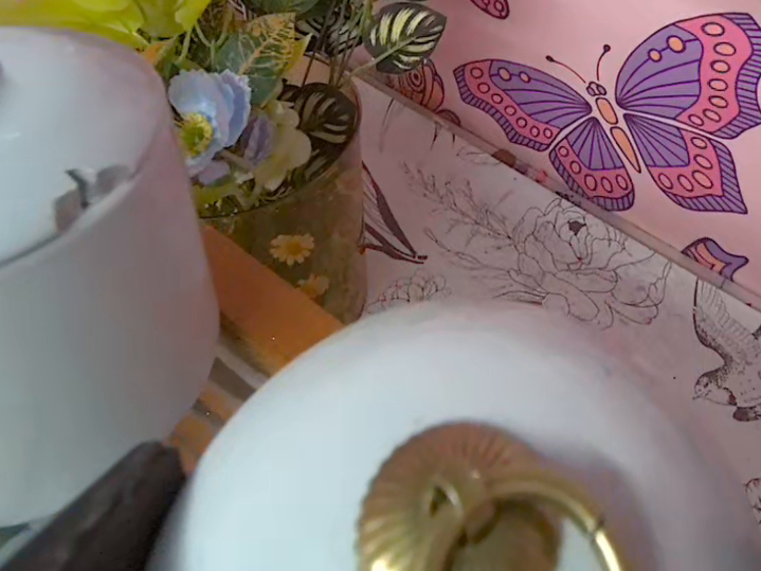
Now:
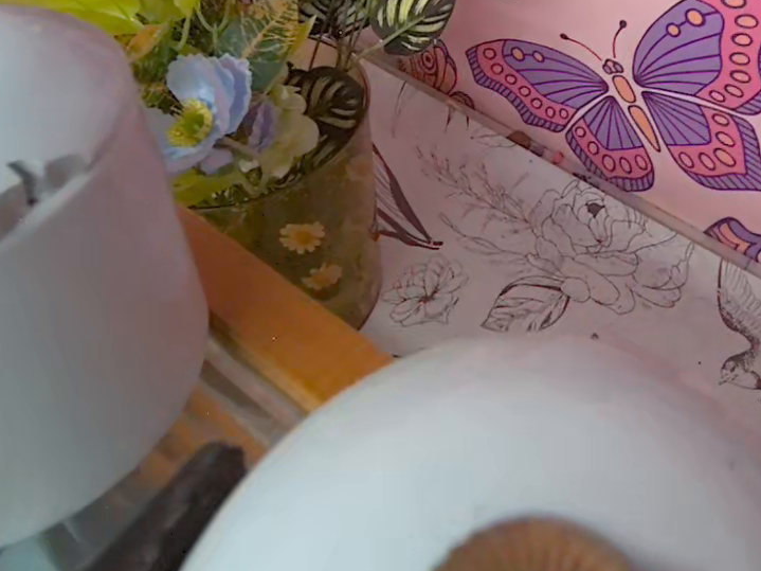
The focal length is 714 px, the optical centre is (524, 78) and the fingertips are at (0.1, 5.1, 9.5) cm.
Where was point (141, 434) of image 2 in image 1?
[154, 425]
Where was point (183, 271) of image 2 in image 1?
[200, 274]
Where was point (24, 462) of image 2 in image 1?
[50, 444]
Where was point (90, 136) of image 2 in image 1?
[133, 148]
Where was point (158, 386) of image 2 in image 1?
[172, 380]
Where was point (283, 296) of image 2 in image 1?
[286, 298]
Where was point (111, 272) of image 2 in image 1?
[144, 271]
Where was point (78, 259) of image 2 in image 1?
[118, 258]
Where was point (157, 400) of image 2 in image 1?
[170, 395]
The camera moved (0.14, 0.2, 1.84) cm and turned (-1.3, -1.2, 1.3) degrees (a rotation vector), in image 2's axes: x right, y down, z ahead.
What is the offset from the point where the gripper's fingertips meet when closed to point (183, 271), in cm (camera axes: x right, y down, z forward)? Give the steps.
In image 1: (200, 274)
Lens distortion: small
Without the rotation = (200, 274) rotated by (1.3, 1.2, -1.3) degrees = (224, 262)
Disparity in x = 224 - 183 = 41 px
Pixels from centre = 224 - 524 = -300 px
Depth = (focal length * move right - pixels from centre * move ahead) / disparity = (714 * 0.14 - (-300) * 1.84) / 41 = (99.96 - (-552)) / 41 = 651.96 / 41 = 15.9 cm
Right of the camera: about -7.6 cm
Down from the camera: about 4.0 cm
From the fingertips = (right, down, depth) - fingertips = (-7.6, 4.0, 15.9) - (0.1, 5.1, 9.5) = (-7.7, -1.1, 6.4) cm
Between the fingers? no
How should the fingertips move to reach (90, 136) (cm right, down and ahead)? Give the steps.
In image 1: (133, 148)
Lens distortion: small
Without the rotation = (133, 148) rotated by (1.3, 1.2, -1.3) degrees = (154, 140)
Disparity in x = 154 - 90 = 64 px
Pixels from centre = 154 - 524 = -370 px
Depth = (focal length * move right - pixels from centre * move ahead) / disparity = (714 * 0.14 - (-370) * 1.84) / 64 = (99.96 - (-680.8)) / 64 = 780.76 / 64 = 12.2 cm
Right of the camera = (x - centre x) * depth / focal length = (90 - 524) * 12.2 / 714 = -7.4 cm
Down from the camera = (y - centre y) * depth / focal length = (136 - 78) * 12.2 / 714 = 1.0 cm
From the fingertips = (right, down, depth) - fingertips = (-7.4, 1.0, 12.2) - (0.1, 5.1, 9.5) = (-7.5, -4.1, 2.7) cm
Between the fingers? no
